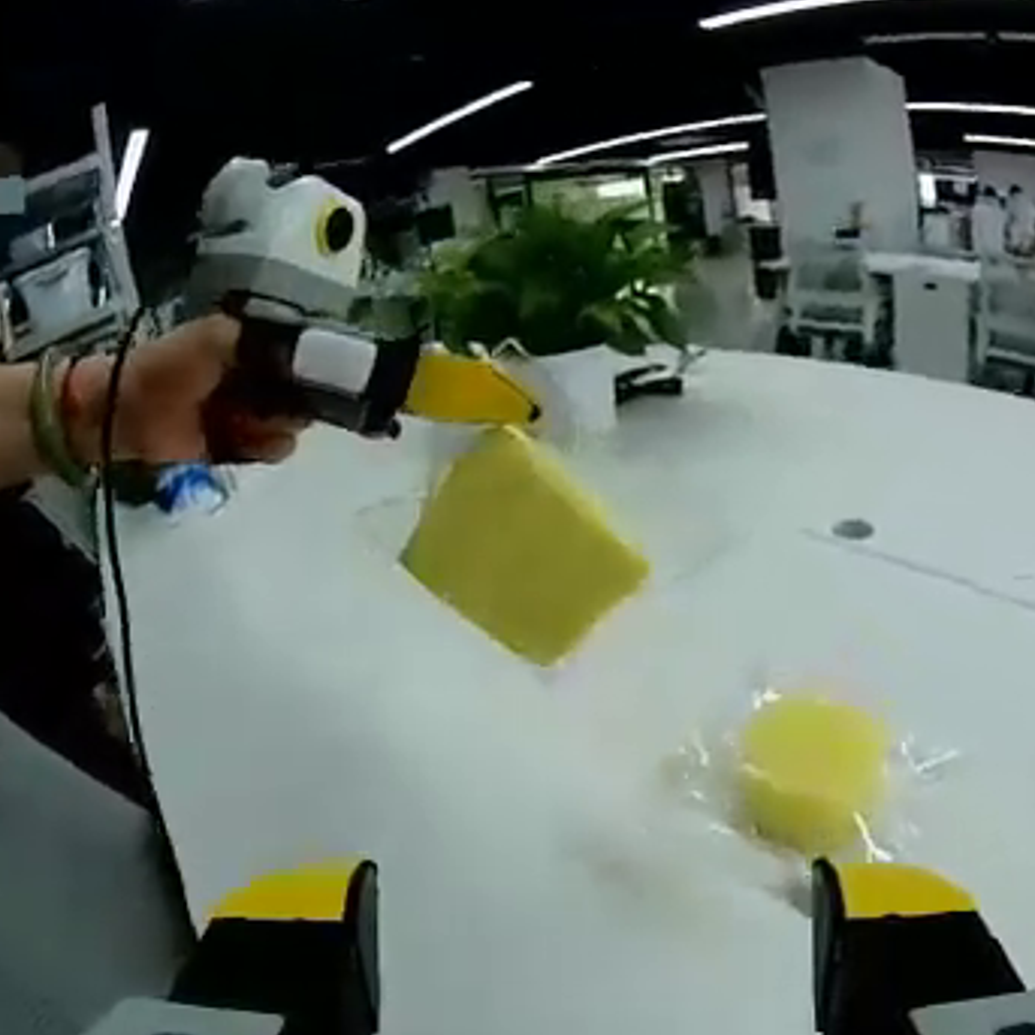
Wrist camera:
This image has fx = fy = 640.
**Question:** Suppose the length of the yellow silicone block at (520, 544) minus the length of the green plant came out below zero. Must something have gone wrong?
1) no
2) yes
**Answer:** 1) no

**Question:** If the yellow silicone block at (520, 544) and the green plant were towed in a line straight toward the camera, would the green plant be in front?
1) no
2) yes
**Answer:** 1) no

**Question:** If the green plant were tagged 'large' and the yellow silicone block at (520, 544) tagged 'small', would the tags be wrong?
1) yes
2) no
**Answer:** 2) no

**Question:** If you scatter-plot the objects' pixel coordinates on matplotlib's default y-up axes without inverting them, which of the green plant or the yellow silicone block at (520, 544) is plotted higher?
1) the yellow silicone block
2) the green plant
**Answer:** 1) the yellow silicone block

**Question:** If the camera moved only as far as the yellow silicone block at (520, 544) is away, would it still fall short of the green plant?
1) no
2) yes
**Answer:** 2) yes

